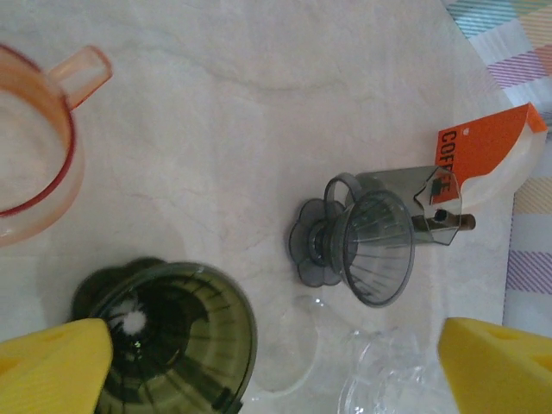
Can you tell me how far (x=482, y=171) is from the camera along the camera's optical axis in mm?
452

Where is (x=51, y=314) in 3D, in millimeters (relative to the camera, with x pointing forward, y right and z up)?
(216, -142, -68)

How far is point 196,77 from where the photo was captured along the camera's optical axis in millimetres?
282

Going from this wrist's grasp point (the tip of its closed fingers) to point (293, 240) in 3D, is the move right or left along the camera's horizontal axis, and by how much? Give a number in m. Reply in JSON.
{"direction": "right", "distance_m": 0.022}

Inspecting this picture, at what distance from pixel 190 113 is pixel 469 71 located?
1.900 feet

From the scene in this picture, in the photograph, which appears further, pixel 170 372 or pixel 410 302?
pixel 410 302

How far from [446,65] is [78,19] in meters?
0.55

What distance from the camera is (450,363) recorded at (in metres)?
0.09

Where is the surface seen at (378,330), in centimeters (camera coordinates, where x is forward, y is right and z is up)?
(42.9, 13.6, -15.6)

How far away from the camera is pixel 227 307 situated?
21.5 centimetres

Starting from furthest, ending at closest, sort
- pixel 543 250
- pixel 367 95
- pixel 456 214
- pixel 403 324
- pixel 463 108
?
pixel 543 250, pixel 463 108, pixel 403 324, pixel 367 95, pixel 456 214

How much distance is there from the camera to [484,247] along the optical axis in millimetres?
640

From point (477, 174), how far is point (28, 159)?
49.9 centimetres

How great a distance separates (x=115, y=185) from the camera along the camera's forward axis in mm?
242

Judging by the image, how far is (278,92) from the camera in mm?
337

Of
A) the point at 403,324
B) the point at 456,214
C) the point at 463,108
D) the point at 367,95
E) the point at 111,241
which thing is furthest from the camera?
the point at 463,108

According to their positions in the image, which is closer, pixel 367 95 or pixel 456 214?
pixel 456 214

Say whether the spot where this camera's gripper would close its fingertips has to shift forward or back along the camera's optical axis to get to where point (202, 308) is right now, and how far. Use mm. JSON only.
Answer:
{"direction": "forward", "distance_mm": 132}

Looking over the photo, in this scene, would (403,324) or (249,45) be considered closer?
(249,45)

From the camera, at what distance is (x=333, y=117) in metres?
0.39

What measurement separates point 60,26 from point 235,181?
0.548 feet

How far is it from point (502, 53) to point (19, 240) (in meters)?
0.79

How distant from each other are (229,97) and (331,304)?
0.24 meters

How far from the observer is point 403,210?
1.059ft

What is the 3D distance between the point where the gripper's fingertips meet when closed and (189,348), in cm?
16.2

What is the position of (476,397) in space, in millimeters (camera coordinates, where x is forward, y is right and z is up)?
(78, 48, -44)

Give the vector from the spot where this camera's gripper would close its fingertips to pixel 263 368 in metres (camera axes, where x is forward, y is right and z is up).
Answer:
(0.225, -0.008, -0.116)
